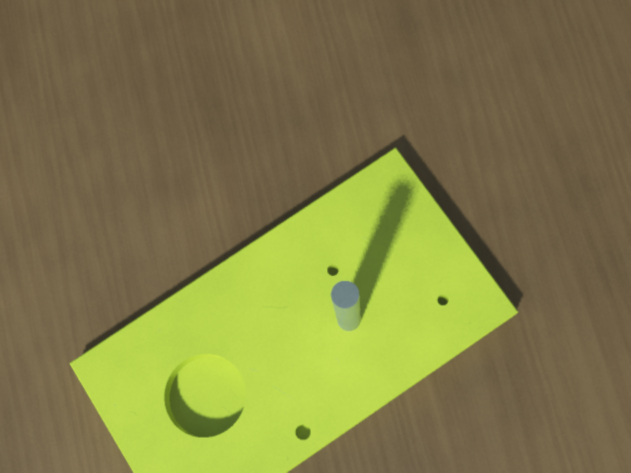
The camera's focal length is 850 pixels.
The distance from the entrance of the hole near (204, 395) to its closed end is 1 cm.
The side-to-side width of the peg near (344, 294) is 1 cm.
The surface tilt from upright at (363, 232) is 90 degrees.
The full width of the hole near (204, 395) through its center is 3 cm.
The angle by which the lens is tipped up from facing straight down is 14 degrees.
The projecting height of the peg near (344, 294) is 5 cm.
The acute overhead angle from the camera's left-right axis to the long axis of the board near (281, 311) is 34 degrees.
